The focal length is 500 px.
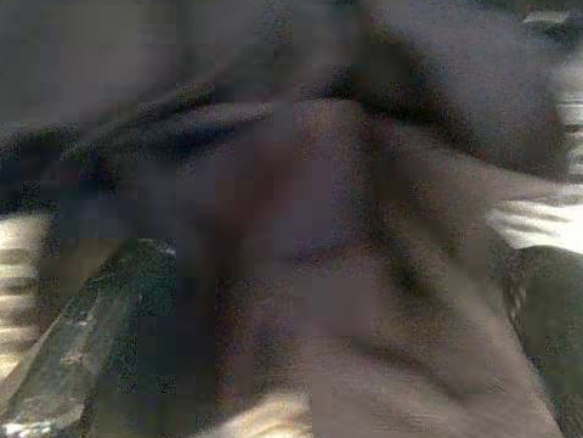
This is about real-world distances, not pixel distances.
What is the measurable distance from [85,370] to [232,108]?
8.5 centimetres

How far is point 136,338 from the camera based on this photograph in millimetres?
70

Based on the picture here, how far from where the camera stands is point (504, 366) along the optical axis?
0.097 m

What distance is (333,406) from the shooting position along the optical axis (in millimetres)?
105

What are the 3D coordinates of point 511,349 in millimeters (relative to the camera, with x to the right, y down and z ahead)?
(44, 26, 97)

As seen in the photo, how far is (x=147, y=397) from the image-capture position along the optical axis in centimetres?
7.3

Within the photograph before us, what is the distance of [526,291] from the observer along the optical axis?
8.9cm

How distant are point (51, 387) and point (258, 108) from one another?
3.53 inches

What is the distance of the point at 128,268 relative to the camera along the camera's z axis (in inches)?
3.12

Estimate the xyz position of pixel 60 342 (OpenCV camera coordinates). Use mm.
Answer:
(-30, 16, 63)

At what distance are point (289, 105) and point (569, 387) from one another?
0.091 meters

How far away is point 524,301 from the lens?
0.293 feet

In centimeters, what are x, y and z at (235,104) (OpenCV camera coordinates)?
(-1.5, -3.1, 13.4)

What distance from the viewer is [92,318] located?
2.65 inches

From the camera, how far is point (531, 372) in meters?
0.093
